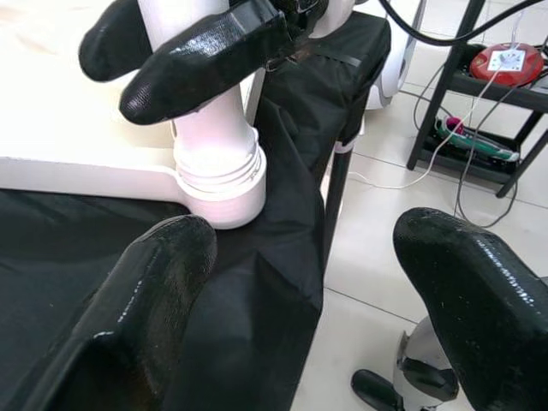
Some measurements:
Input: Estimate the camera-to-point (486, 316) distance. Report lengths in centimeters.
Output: 6.4 cm
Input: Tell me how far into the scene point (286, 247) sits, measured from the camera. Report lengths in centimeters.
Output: 22.3 cm
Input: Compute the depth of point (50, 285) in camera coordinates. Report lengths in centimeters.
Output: 18.5 cm
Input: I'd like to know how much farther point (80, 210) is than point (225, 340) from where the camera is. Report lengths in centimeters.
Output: 3.4 cm
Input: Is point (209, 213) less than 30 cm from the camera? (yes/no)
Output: yes
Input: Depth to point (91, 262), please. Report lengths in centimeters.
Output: 19.5 cm
